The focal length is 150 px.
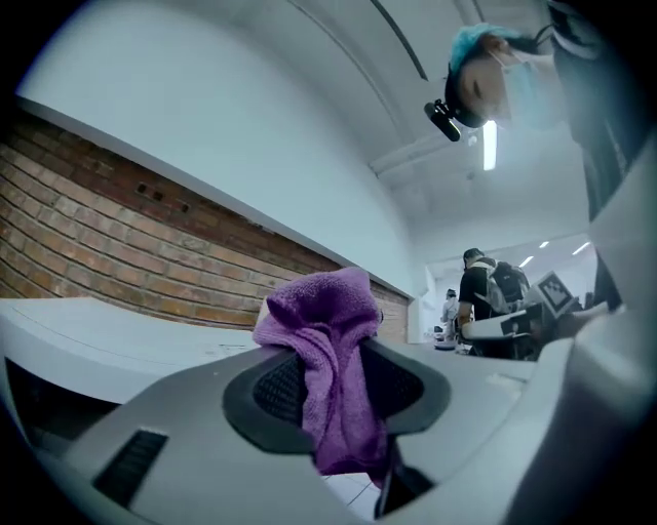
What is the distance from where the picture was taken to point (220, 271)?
0.532 m

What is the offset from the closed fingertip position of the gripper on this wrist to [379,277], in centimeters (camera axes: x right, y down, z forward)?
(42.3, 9.5, 123.2)

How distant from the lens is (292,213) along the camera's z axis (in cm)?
68.1

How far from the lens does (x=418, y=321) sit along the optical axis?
7.642ft

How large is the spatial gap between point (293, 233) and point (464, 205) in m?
3.395

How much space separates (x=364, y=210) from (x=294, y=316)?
1.373 metres

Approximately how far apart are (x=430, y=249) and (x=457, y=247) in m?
0.496

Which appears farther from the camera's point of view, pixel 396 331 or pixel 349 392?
pixel 396 331

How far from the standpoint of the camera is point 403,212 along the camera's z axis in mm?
2787

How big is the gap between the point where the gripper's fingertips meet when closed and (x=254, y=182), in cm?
65.4

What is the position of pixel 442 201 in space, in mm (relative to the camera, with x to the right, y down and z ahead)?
(2089, -1110, 2429)

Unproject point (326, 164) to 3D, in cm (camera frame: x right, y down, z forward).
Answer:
(-2.7, -67.3, 98.2)

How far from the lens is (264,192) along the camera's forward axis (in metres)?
0.581

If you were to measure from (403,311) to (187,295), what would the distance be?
2.588 m

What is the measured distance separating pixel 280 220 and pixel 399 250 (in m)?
1.820

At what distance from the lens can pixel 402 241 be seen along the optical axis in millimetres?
2278

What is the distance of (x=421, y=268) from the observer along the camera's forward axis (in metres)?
2.626

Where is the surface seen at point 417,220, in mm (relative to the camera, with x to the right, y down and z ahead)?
(1770, -819, 2896)

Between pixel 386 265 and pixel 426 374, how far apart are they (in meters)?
1.560

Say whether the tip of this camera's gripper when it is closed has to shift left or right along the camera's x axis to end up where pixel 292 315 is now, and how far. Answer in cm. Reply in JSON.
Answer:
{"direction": "left", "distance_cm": 3.0}

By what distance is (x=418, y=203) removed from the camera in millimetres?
2563

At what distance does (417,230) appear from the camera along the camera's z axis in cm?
285.5

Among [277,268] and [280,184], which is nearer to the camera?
[280,184]

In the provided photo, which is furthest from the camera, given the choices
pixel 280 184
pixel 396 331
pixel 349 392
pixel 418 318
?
pixel 418 318

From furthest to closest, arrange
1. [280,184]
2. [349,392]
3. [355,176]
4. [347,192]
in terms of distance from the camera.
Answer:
[355,176], [347,192], [280,184], [349,392]

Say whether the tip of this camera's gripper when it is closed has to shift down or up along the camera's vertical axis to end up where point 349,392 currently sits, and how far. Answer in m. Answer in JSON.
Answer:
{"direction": "down", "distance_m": 0.032}

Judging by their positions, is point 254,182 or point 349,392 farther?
point 254,182
